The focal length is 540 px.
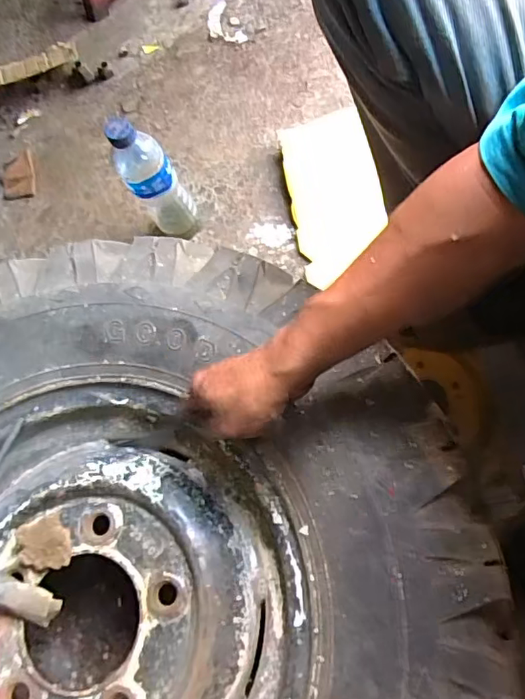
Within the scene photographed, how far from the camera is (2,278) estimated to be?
0.617m

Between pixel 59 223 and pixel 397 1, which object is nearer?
pixel 397 1

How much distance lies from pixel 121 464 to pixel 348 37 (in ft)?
1.455

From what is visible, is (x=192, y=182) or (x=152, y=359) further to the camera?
(x=192, y=182)

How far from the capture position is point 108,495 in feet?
1.867

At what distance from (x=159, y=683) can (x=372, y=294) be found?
0.400 m

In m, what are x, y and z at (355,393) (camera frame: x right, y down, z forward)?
(0.089, 0.040, 0.501)

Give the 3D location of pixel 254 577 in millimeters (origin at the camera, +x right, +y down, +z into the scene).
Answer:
(-4, 216, 534)

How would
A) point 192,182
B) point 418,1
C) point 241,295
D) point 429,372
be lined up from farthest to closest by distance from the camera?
point 192,182, point 429,372, point 241,295, point 418,1

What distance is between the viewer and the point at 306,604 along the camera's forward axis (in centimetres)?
48.4

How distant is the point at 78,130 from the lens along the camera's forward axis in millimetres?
920

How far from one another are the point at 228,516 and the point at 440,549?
0.212 m

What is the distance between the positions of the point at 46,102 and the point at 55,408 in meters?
0.621

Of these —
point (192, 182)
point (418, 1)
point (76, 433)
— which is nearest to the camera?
point (418, 1)

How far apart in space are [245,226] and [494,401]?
0.439 m

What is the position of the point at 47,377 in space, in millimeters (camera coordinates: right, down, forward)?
(-217, 26, 585)

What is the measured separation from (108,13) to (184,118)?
1.003 feet

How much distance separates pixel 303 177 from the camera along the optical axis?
30.81 inches

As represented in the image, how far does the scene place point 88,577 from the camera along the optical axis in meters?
0.700

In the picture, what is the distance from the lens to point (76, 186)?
0.891 meters

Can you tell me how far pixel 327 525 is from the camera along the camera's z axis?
48.0cm

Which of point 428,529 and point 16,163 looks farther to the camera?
point 16,163

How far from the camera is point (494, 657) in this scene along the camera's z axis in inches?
17.10
